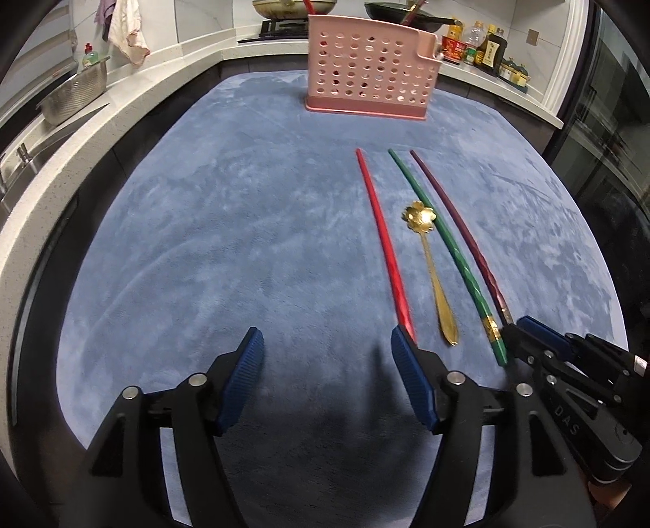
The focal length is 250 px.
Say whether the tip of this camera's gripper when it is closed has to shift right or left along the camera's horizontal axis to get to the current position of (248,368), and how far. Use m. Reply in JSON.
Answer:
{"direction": "left", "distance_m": 0.032}

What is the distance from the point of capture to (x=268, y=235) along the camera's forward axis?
0.183m

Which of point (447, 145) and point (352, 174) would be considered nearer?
point (352, 174)

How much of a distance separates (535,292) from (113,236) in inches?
15.87

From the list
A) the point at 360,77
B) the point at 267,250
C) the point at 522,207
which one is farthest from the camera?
the point at 360,77

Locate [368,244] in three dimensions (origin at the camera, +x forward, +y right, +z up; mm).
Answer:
(185, 32, 14)

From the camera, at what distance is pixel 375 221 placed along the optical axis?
0.645 ft

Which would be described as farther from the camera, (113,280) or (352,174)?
(352,174)

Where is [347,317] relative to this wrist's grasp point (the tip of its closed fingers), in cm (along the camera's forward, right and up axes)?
(2.3, 1.4, 0.1)

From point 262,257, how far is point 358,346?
8.9 centimetres

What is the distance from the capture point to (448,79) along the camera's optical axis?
0.567 meters

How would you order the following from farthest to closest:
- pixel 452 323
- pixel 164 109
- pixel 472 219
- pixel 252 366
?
1. pixel 164 109
2. pixel 472 219
3. pixel 452 323
4. pixel 252 366

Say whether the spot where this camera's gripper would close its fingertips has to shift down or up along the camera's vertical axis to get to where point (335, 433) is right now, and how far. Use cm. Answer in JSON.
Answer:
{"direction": "down", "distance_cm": 6.0}

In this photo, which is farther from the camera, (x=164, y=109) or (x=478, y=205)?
(x=164, y=109)

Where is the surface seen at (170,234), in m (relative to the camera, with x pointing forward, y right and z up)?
(0.180, -0.131, 0.025)

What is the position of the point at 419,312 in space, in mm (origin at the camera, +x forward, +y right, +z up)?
(157, 63, -33)

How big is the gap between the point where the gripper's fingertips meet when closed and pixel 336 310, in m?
0.027

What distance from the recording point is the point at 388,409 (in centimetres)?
12.4

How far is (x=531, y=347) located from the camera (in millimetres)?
116

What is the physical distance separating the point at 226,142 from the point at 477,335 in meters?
0.314

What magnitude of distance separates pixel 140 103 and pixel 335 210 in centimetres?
38.1

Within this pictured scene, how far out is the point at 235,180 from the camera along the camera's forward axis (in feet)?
0.707

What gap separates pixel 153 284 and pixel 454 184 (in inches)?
11.75

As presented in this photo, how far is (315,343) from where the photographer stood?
0.144 meters

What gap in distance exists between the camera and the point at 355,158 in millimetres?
242

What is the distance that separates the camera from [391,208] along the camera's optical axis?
206mm

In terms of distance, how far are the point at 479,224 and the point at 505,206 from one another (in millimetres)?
67
